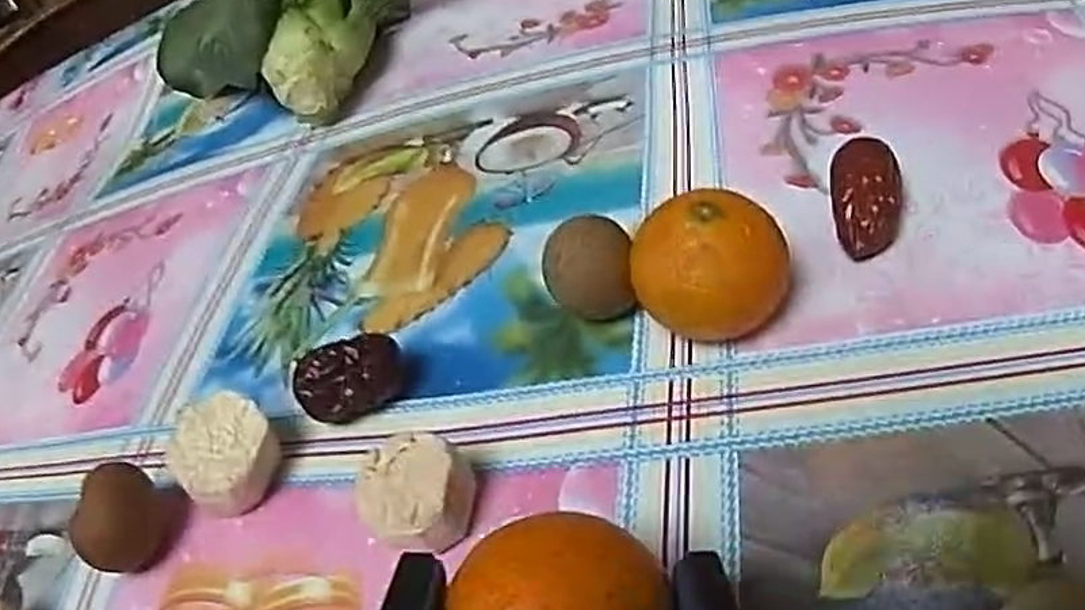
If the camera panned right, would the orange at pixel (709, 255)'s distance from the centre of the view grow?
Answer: No
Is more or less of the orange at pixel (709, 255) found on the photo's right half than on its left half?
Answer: More
